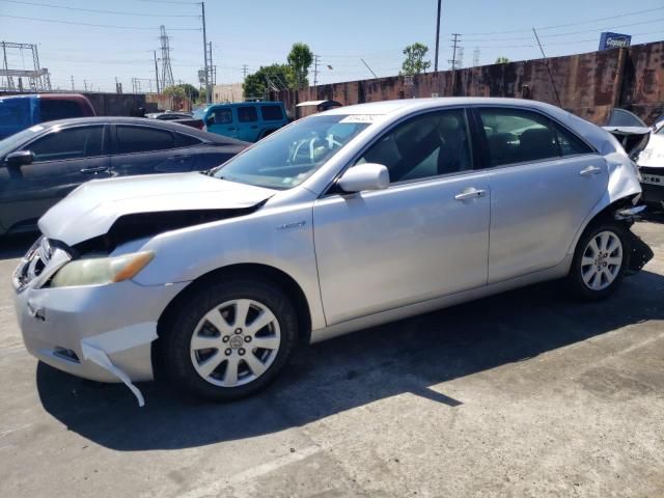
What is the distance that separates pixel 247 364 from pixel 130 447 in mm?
701

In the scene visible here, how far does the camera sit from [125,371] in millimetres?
2691

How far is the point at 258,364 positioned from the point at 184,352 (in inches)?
16.9

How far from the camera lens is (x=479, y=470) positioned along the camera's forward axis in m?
2.40

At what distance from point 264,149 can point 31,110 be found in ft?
22.0

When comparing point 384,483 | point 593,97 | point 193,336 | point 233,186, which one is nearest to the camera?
point 384,483

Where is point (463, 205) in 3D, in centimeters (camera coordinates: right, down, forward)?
(84, -28, 344)

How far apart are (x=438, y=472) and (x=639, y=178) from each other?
314 cm

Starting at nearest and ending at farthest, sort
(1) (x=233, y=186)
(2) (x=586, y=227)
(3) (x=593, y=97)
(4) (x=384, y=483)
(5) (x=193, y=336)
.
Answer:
(4) (x=384, y=483)
(5) (x=193, y=336)
(1) (x=233, y=186)
(2) (x=586, y=227)
(3) (x=593, y=97)

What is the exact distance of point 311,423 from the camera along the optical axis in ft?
9.09

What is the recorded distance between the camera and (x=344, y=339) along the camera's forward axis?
3.79 m

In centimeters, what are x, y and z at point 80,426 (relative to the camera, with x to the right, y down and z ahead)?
(-130, 92, 277)

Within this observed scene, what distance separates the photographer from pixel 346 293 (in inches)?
123

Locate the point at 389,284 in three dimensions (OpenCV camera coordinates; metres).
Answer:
(0.35, 0.22, 3.25)

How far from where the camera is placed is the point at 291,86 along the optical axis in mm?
60500

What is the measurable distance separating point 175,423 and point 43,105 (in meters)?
7.88

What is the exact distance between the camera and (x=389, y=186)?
3289 mm

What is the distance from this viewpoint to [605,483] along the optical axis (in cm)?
231

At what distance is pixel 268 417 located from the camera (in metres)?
2.82

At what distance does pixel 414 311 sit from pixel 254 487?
1556 mm

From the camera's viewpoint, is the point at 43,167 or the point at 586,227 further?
the point at 43,167

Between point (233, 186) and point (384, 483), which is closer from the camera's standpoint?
point (384, 483)

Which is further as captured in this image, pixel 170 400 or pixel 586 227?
pixel 586 227
